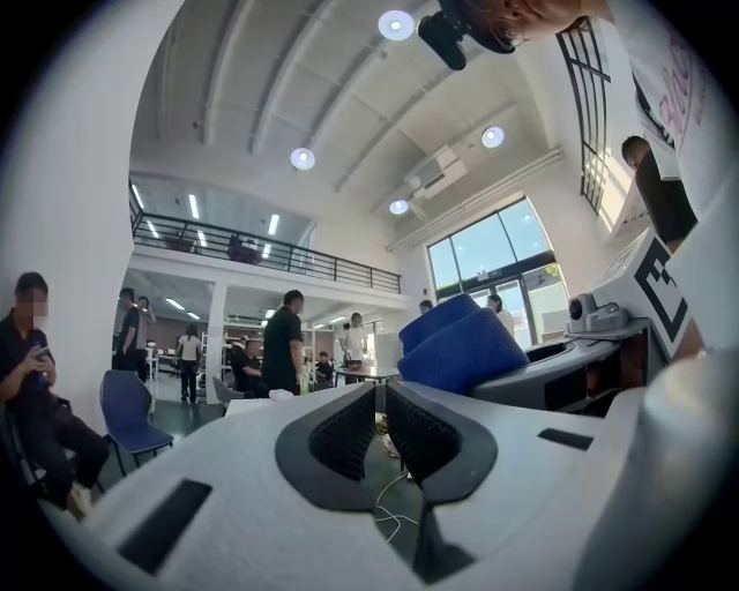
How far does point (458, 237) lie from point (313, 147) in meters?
5.099

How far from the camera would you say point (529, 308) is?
3425 mm

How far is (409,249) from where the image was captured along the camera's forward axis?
21.152ft

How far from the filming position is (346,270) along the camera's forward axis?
521.7cm

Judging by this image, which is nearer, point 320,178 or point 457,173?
point 457,173

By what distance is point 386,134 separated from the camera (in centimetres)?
365.6

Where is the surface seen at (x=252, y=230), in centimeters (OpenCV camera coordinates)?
(-471.6, -247.5, 566.8)

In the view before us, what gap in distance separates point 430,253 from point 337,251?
3.192m

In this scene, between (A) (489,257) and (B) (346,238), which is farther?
(B) (346,238)

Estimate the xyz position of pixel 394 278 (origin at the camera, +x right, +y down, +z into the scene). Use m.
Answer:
(0.694, -0.597, 6.442)

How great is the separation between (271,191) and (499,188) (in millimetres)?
6378

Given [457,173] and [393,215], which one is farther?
[393,215]

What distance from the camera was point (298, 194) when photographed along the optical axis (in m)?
4.628

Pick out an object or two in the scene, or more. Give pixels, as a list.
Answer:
- cloth [462, 348]

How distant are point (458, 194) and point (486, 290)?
2.992 meters

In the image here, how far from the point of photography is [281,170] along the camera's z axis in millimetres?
4299

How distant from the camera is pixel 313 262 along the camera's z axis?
4.758 metres

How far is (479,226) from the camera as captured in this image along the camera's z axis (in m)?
4.660
